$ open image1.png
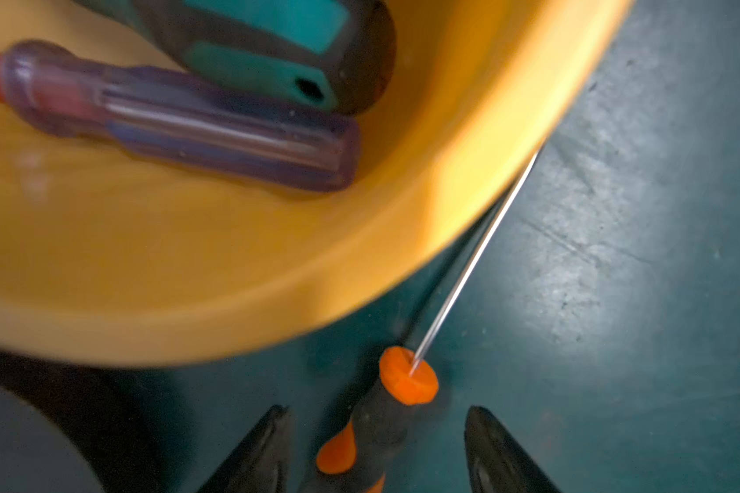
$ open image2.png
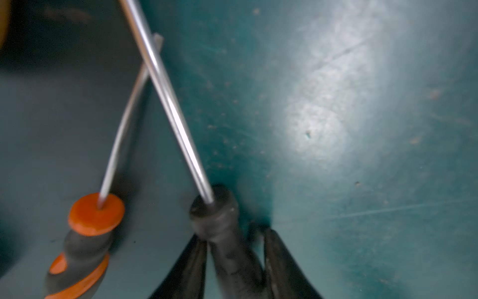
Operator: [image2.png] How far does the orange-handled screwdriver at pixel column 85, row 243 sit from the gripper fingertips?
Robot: 72mm.
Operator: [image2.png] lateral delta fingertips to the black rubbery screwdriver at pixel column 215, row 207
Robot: 9mm left.
